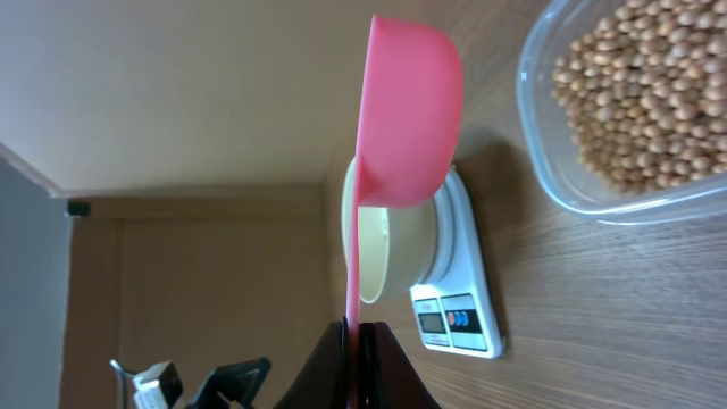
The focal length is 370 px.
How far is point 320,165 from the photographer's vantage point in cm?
108.6

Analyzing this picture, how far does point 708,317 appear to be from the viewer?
0.186 m

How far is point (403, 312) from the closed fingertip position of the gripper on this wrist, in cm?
50.0

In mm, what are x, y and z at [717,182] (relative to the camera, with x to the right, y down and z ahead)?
(121, -7, 123)

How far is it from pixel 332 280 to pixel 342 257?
15.0 cm

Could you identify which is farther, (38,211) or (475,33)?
(38,211)

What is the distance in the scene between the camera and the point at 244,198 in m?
1.167

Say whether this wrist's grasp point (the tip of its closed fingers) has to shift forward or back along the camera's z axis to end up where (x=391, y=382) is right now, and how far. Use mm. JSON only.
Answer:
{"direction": "back", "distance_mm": 32}

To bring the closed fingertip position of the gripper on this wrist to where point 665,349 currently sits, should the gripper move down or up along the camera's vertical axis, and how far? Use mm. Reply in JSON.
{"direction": "down", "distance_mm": 47}

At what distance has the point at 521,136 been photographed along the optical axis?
312mm

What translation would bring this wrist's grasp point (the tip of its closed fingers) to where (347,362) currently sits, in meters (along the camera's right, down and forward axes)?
(-0.002, -0.003, -0.022)

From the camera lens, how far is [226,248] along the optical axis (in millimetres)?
1122

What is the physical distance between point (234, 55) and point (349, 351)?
638 millimetres

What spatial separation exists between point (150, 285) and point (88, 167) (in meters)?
0.364

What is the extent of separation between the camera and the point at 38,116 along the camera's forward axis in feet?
2.351

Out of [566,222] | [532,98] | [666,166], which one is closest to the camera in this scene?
[666,166]

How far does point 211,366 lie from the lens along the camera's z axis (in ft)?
3.418

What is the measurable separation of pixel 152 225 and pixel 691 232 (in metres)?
1.206

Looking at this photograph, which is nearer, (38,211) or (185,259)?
(185,259)

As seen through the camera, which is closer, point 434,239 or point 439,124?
point 439,124

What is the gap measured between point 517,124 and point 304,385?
309 mm

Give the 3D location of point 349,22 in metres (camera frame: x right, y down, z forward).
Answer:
(-0.016, -0.282, 0.570)

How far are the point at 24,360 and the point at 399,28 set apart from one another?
1794mm

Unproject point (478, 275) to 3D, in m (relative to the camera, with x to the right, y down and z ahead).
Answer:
(0.114, 0.068, 0.351)

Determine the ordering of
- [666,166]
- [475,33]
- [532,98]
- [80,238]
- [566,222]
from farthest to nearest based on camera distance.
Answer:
1. [80,238]
2. [475,33]
3. [566,222]
4. [532,98]
5. [666,166]

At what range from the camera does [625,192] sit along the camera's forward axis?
0.577 feet

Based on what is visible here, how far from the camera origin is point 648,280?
214 mm
